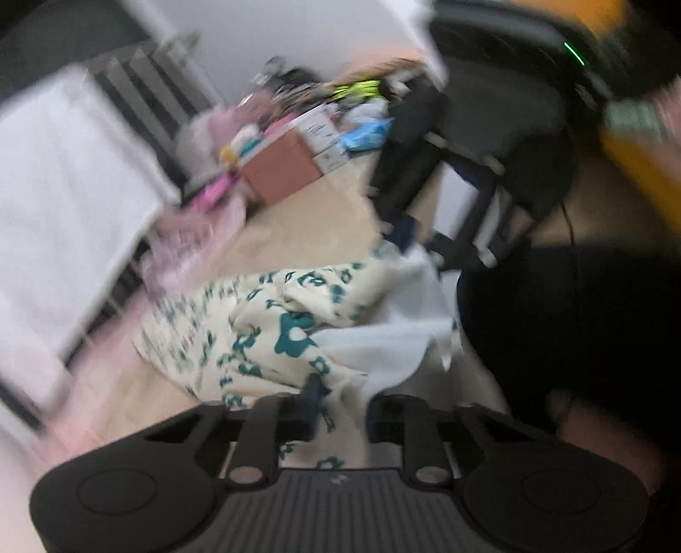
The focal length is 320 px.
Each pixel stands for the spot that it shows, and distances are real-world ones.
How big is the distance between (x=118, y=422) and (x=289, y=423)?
0.394m

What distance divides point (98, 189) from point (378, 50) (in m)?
1.033

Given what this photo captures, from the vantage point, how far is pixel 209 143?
820 mm

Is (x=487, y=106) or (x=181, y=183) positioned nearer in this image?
(x=487, y=106)

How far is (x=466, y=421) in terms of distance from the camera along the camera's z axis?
0.081m

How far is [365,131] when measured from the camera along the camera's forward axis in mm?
590

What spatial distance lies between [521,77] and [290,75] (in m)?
1.119

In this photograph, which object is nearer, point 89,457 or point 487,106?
point 89,457

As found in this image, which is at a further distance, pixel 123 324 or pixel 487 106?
pixel 123 324

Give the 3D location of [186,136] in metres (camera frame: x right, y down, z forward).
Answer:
(-0.495, -0.553, 0.826)

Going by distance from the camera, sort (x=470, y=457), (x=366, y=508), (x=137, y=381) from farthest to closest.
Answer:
(x=137, y=381)
(x=470, y=457)
(x=366, y=508)

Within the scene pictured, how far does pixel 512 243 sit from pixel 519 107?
0.236ft

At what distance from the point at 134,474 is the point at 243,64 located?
4.948ft

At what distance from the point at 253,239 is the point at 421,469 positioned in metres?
0.564

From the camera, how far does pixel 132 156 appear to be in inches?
28.94

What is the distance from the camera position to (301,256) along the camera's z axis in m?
0.353

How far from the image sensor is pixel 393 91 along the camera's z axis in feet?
2.370

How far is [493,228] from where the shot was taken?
129mm

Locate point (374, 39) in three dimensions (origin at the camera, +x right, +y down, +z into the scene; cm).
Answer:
(12.3, -96.9, 83.3)

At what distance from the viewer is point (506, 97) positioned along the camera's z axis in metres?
0.116

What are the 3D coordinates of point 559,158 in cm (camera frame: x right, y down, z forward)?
(10.6, -7.2, 11.4)

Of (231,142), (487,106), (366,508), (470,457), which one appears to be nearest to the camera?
(366,508)

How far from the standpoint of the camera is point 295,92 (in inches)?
33.18
